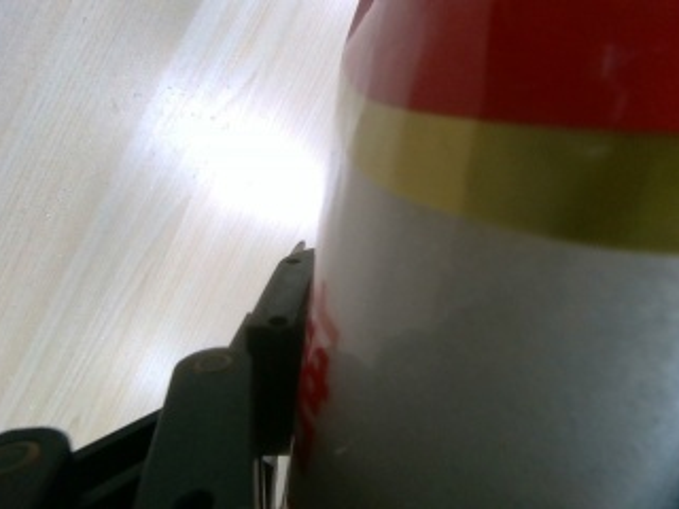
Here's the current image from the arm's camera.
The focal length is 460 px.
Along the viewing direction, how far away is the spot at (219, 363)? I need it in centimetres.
I'd say 7.5cm.

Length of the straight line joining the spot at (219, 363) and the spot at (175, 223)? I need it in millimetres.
Estimated: 229mm.

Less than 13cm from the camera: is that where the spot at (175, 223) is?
No.

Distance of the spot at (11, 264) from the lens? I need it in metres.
0.191m.

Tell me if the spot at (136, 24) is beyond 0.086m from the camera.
Yes.

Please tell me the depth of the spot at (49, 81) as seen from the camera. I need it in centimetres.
Somewhere near 17.2cm.

